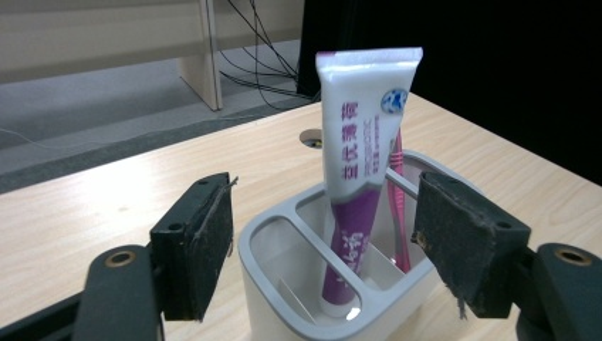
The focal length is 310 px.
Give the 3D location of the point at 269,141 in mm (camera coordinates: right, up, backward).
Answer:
(-45, 41, -427)

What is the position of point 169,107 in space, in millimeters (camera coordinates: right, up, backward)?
(-753, 364, -1759)

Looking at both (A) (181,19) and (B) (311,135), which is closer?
(B) (311,135)

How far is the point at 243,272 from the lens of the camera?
0.155m

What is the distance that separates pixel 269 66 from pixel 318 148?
1.794m

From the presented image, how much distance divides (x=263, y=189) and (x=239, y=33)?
1.435m

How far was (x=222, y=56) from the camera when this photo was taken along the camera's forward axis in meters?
2.065

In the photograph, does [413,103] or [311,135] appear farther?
[413,103]

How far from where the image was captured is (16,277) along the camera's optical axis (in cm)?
24.8

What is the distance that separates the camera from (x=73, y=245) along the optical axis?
0.900 ft

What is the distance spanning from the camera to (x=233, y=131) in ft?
1.442

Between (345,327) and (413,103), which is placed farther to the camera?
(413,103)

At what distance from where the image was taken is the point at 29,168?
1.287 metres

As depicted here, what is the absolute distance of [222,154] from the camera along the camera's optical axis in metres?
0.396

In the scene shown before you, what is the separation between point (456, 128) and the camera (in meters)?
0.492

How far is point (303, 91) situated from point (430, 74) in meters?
0.775

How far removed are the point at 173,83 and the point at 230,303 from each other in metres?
2.017

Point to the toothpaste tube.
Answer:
(364, 164)
